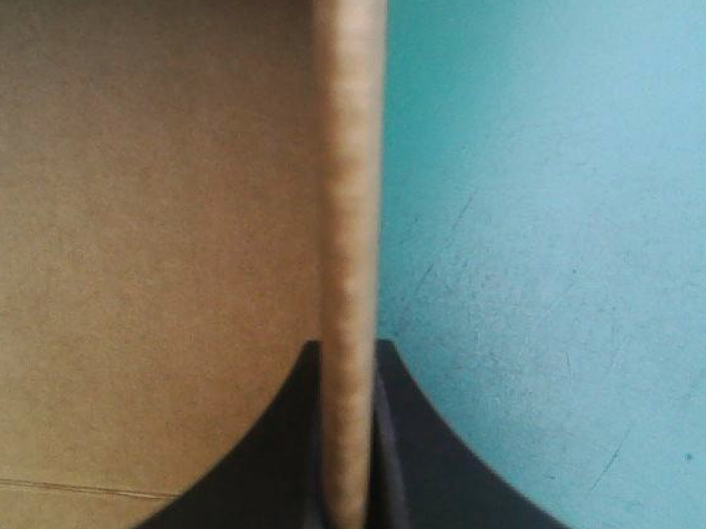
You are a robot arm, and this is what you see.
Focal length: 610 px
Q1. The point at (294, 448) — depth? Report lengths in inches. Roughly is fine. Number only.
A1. 3

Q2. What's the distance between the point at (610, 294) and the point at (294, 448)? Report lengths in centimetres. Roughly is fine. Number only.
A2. 35

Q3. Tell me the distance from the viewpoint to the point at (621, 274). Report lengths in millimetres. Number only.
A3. 387

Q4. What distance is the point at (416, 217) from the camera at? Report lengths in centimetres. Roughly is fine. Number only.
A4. 42

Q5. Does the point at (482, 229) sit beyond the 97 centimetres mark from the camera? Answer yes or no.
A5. No.

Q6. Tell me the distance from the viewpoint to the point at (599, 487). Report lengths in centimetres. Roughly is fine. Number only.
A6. 35

